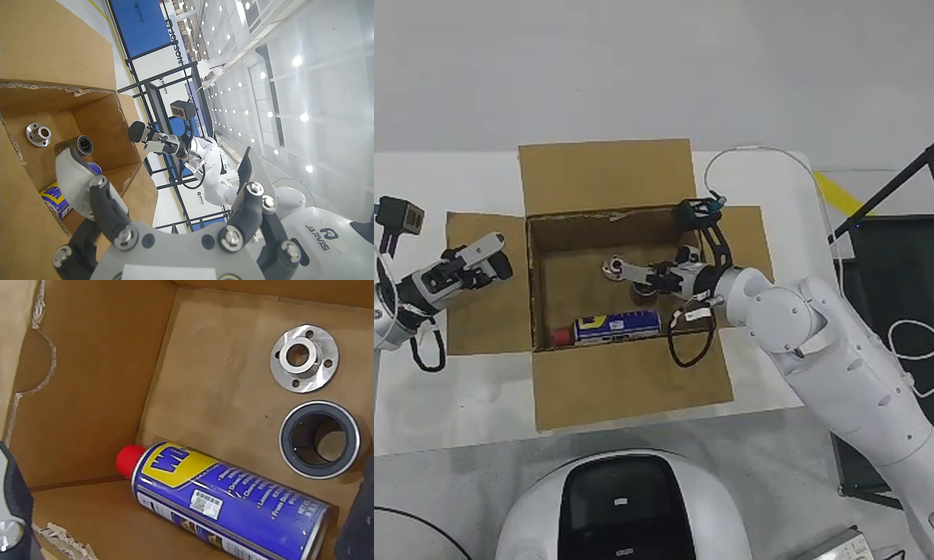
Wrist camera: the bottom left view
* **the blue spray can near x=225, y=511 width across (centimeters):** 6
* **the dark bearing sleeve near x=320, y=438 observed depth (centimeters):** 27
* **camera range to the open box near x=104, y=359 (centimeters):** 32
